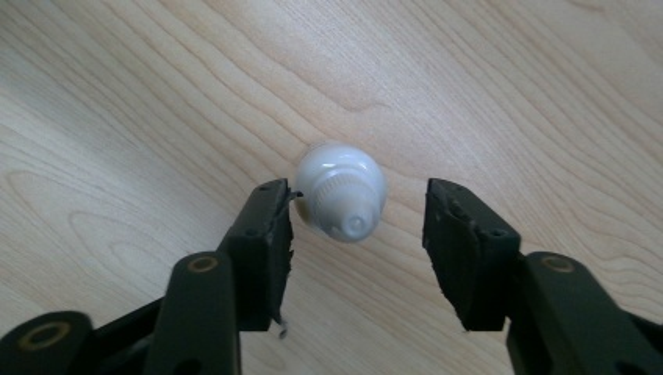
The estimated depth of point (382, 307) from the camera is 0.170m.
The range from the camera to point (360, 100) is 0.151m.
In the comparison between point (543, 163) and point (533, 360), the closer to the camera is point (533, 360).
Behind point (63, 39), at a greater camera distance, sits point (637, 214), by 0.035m.
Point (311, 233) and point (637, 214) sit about 0.166m from each other.
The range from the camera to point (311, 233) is 0.160m.
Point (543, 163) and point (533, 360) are 0.128m apart.
